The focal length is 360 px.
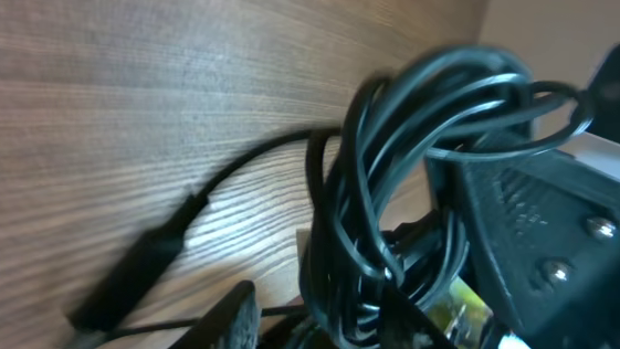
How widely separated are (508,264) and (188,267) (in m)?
0.23

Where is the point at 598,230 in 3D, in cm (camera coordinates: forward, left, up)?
(11.7, -9.8, -1.9)

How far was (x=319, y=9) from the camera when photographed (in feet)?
1.01

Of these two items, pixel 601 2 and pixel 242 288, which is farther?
pixel 601 2

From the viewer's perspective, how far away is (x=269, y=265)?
36.9cm

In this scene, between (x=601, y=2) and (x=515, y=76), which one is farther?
(x=601, y=2)

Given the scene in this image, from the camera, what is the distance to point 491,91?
9.8cm

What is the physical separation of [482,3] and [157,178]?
27.32 inches

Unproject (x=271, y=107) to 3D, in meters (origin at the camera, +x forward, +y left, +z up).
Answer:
(0.300, 0.032, 0.056)

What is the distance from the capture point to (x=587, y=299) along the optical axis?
0.12 meters

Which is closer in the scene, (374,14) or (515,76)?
(515,76)

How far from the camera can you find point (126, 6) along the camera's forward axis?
0.19 m

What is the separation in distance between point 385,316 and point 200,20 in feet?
0.69

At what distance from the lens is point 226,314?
0.239 ft

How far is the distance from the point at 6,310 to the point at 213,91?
0.17 m

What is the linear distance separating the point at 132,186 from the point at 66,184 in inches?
1.41

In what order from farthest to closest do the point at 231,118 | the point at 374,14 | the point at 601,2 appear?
the point at 601,2 → the point at 374,14 → the point at 231,118

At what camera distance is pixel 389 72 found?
0.45 m

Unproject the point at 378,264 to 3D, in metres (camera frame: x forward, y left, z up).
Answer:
(0.097, -0.019, -0.025)

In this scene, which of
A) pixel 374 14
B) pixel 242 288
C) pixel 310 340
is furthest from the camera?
pixel 310 340

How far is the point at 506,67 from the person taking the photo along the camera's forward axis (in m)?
0.10

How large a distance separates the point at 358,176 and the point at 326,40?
271mm

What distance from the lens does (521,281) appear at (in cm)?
12.0
